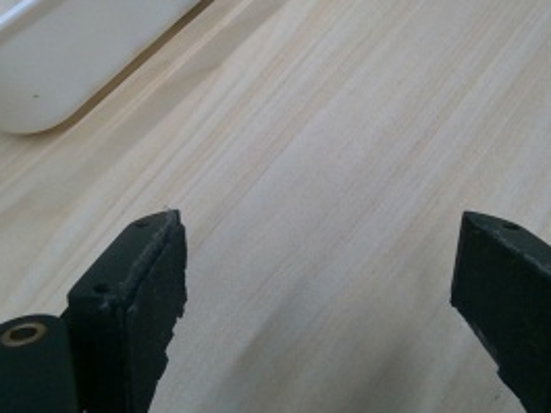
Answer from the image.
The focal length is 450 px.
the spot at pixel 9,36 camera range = 136 millimeters
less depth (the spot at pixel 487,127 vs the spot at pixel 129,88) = The spot at pixel 487,127
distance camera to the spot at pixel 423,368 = 119 millimeters
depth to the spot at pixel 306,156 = 157 millimeters
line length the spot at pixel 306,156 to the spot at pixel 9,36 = 99 millimeters
